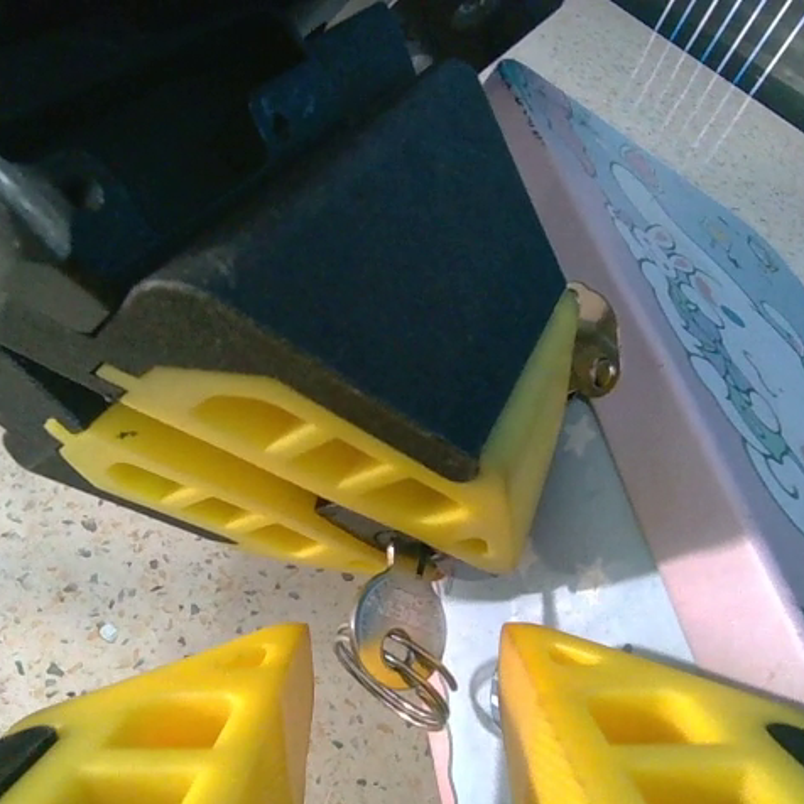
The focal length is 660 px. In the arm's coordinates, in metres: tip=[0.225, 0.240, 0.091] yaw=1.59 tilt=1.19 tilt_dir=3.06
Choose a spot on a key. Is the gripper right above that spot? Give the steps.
Key: at (396, 629)
Going straight down, the gripper lands at: (389, 678)
Gap right in the picture ≈ 0.000 m
Gap up in the picture ≈ 0.006 m
Picture right, in the arm's axes = (cos(yaw), sin(yaw)) = (cos(1.59), sin(1.59)) = (-0.019, 1.000)
Picture up, in the arm's axes = (-sin(yaw), cos(yaw)) = (-1.000, -0.019)
Move = gap right × picture right + gap up × picture up = 0.000 × (-0.019, 1.000) + 0.006 × (-1.000, -0.019) = (-0.006, 0.000) m
New position = tip + move = (0.225, 0.240) + (-0.006, 0.000) = (0.219, 0.240) m
Length of the move = √((-0.006)² + 0.000²) = 0.006 m
Lined up (within 0.02 m)? 0.006 < 0.02, so yes
